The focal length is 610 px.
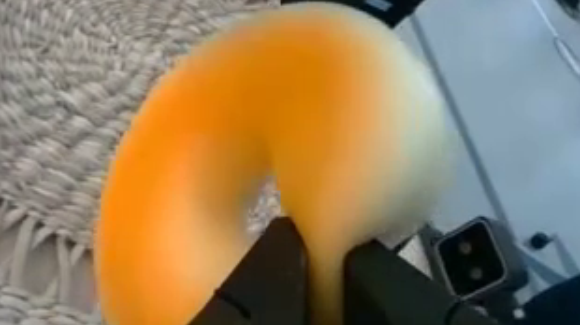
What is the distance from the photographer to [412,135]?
10.1 centimetres

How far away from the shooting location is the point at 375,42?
0.11 metres

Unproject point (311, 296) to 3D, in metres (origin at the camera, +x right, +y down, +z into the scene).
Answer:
(0.003, 0.020, 0.092)

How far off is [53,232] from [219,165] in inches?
6.79

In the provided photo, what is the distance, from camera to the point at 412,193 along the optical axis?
0.10 m

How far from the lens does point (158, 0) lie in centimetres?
39.2

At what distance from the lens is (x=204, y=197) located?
11.9cm

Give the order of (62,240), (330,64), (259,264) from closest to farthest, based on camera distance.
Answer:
1. (259,264)
2. (330,64)
3. (62,240)

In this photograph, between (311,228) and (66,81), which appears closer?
(311,228)

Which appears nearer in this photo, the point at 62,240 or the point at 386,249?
the point at 386,249

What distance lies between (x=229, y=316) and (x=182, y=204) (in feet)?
0.17

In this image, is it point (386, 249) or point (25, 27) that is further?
point (25, 27)

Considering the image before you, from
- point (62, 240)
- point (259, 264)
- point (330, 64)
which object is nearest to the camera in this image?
point (259, 264)

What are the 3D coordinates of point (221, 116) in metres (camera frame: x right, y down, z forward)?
(-0.013, -0.009, 0.116)

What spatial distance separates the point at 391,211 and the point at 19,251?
0.20 meters

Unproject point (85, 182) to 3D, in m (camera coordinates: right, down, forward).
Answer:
(-0.097, 0.009, 0.284)

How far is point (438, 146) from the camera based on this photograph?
0.344 feet

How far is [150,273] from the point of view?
4.59 inches

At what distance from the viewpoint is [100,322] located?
0.25 metres

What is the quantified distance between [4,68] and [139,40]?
89mm

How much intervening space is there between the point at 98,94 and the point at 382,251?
0.845 ft

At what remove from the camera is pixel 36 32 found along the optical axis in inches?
12.42
